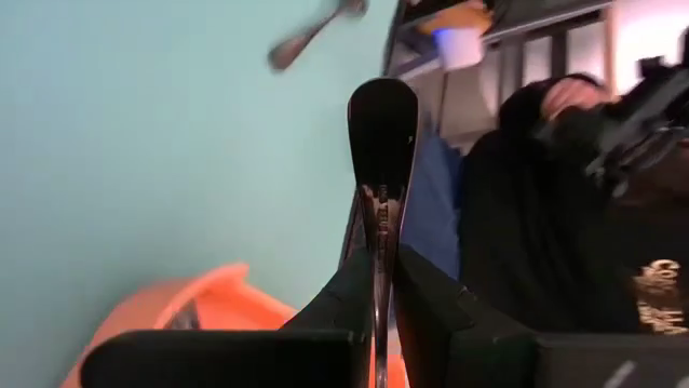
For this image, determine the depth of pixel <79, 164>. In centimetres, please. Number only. 17.7
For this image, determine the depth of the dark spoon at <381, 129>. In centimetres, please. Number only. 8.7
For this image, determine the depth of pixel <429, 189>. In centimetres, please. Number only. 44.2
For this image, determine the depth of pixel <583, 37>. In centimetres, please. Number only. 190.9
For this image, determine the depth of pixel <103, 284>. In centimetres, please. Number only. 18.4
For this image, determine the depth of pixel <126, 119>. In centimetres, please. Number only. 19.5
